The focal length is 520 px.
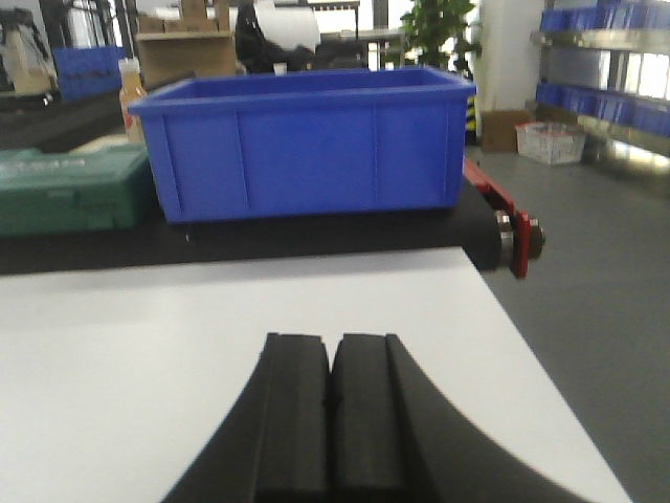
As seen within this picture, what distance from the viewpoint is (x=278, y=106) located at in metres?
0.70

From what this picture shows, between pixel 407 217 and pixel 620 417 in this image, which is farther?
pixel 620 417

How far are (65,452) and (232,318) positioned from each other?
222mm

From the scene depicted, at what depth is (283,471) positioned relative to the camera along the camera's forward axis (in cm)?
7.5

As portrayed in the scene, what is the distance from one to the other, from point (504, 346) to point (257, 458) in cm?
48.1

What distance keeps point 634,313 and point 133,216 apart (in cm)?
189.4

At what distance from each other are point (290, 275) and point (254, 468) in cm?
62.4

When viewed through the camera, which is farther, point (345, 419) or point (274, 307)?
point (274, 307)

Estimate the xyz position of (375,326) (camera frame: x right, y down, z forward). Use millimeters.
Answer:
(44, 101, 568)

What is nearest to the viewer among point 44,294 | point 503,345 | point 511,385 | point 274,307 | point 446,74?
point 511,385

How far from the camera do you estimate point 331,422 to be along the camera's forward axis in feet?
0.29

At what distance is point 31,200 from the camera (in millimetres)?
747

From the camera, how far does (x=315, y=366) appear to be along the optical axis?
10.3cm

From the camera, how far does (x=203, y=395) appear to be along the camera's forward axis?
1.549 ft

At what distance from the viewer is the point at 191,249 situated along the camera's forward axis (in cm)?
74.8

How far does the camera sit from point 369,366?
0.341 ft

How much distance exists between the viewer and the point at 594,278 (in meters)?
2.24

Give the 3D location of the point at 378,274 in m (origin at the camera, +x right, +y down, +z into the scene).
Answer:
(0.057, 0.053, 0.683)

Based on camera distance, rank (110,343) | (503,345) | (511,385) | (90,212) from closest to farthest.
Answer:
(511,385), (503,345), (110,343), (90,212)

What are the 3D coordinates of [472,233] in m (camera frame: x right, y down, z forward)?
(0.198, -0.001, 0.749)

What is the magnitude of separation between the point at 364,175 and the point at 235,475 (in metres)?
0.69

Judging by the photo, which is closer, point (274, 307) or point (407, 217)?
point (274, 307)

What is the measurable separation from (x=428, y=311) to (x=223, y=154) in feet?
1.19
